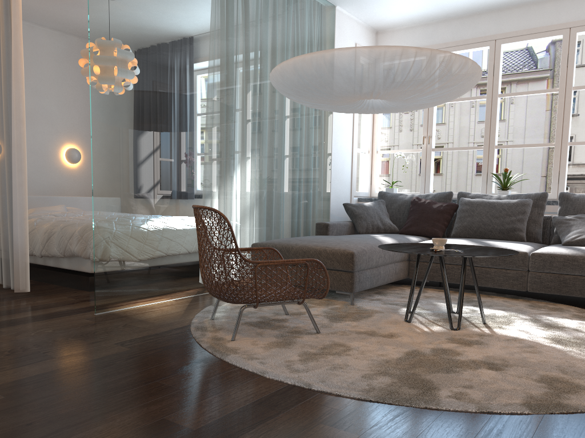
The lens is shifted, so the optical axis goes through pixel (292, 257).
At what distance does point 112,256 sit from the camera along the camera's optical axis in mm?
3313

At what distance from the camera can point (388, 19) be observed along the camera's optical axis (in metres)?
5.63

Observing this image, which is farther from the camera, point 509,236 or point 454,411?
point 509,236

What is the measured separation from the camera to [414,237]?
15.7ft

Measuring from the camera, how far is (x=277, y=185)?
470 cm

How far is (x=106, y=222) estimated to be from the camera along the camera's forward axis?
3255 millimetres

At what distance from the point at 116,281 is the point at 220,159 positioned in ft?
4.32

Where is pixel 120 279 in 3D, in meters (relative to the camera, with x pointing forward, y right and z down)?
(3.37, -1.15, 0.15)

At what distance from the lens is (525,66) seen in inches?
2153

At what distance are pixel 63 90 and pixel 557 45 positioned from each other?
58.7m

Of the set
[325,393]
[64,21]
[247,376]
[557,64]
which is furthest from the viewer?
[557,64]

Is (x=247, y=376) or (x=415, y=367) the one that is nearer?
(x=247, y=376)

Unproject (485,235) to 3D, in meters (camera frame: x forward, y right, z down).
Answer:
(4.62, 1.76, -0.19)

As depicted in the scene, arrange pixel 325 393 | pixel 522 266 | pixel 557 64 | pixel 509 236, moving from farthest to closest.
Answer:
pixel 557 64 → pixel 509 236 → pixel 522 266 → pixel 325 393

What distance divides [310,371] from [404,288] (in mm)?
2365

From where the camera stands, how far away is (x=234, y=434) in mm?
1618

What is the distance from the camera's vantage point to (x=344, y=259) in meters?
3.64

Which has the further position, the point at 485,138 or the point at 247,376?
the point at 485,138

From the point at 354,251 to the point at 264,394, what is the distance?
186 cm

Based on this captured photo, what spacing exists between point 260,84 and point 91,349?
281cm

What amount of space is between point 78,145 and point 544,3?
561cm

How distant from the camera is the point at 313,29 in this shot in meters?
4.98

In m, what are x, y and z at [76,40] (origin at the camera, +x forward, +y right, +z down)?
(6.44, -2.75, -2.76)
